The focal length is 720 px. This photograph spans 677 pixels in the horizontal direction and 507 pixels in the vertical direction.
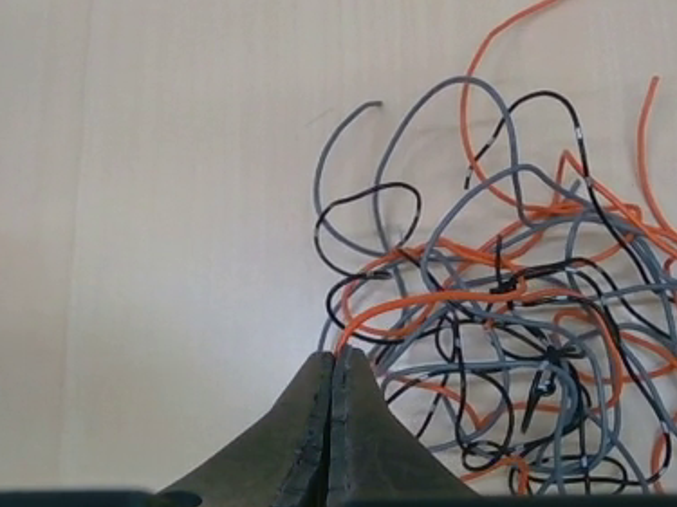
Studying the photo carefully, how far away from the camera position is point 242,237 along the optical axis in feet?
0.881

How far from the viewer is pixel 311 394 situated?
11.5cm

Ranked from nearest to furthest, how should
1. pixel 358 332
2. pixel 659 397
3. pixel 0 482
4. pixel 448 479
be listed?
pixel 448 479, pixel 659 397, pixel 358 332, pixel 0 482

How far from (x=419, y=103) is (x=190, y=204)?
9.5 cm

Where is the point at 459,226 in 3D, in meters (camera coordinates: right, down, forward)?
(0.042, -0.009, 0.246)

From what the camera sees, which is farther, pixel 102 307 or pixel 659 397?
pixel 102 307

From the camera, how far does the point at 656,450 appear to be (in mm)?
213

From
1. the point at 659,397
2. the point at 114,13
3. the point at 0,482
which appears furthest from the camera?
the point at 114,13

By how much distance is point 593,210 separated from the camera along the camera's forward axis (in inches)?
9.18

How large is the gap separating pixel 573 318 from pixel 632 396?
0.099ft

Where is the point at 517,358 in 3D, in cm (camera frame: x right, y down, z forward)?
(5.8, 3.4, 22.9)

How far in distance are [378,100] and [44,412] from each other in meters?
0.175

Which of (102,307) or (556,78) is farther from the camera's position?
(102,307)

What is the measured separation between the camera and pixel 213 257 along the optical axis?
27.0 cm

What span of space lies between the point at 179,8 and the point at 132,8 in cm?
2.2

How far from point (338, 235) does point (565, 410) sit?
3.85 inches

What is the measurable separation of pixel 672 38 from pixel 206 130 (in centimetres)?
17.2

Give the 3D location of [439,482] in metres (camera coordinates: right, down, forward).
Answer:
(0.011, 0.026, 0.079)

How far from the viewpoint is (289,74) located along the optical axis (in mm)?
277

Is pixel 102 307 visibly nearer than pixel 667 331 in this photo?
No

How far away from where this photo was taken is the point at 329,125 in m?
0.267

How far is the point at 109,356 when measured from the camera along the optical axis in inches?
10.82

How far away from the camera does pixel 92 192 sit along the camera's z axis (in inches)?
11.50
